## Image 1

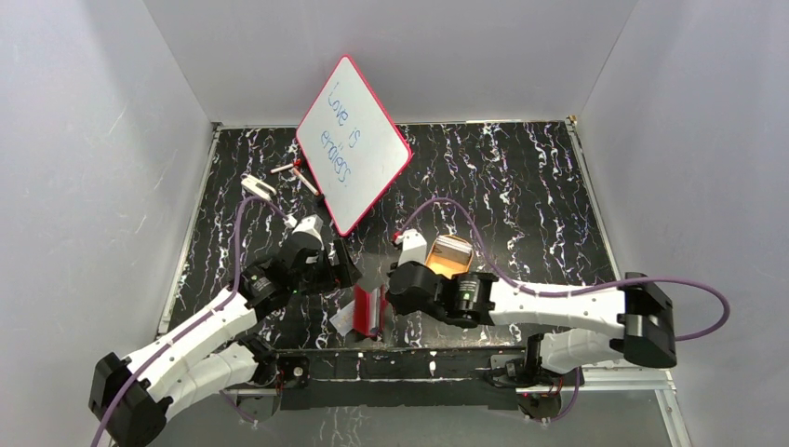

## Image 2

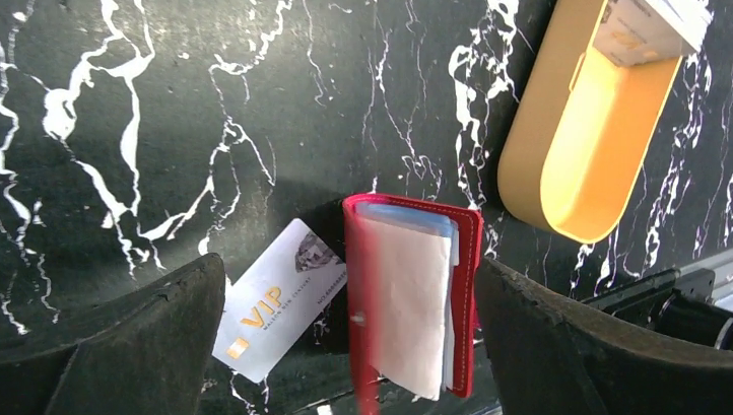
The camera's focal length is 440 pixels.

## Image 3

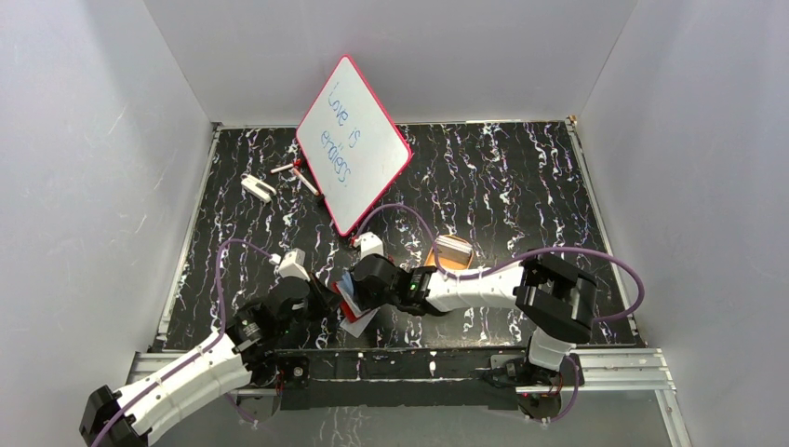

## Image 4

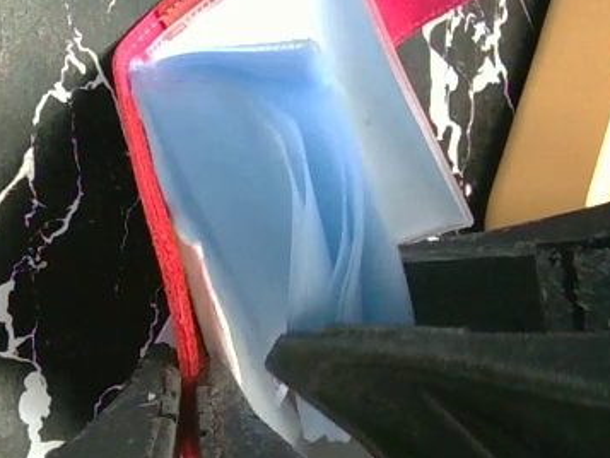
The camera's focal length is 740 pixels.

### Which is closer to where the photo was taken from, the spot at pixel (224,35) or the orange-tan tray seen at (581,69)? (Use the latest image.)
The spot at pixel (224,35), I think.

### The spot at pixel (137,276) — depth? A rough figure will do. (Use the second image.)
About 205 mm.

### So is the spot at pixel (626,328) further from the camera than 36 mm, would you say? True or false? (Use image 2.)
true

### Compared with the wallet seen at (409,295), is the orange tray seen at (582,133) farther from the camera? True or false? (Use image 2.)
true

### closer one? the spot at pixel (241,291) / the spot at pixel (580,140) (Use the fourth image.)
The spot at pixel (241,291) is the nearer one.

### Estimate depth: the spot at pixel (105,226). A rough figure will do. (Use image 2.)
Roughly 194 mm.

